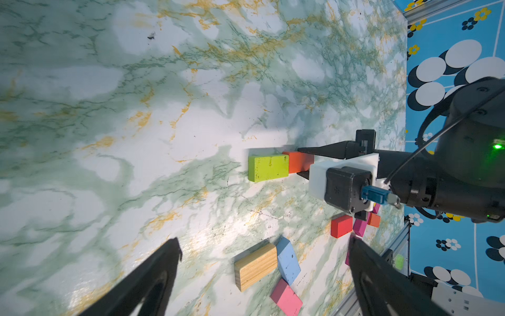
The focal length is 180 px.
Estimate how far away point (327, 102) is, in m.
0.337
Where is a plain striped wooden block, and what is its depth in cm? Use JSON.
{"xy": [256, 265], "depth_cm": 22.9}
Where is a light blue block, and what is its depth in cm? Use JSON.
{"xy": [288, 265], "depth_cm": 26.6}
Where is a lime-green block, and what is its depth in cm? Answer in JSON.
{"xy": [267, 167], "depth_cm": 23.2}
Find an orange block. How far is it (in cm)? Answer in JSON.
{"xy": [300, 159], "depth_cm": 27.1}
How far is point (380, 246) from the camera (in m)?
0.536
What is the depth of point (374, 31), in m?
0.453
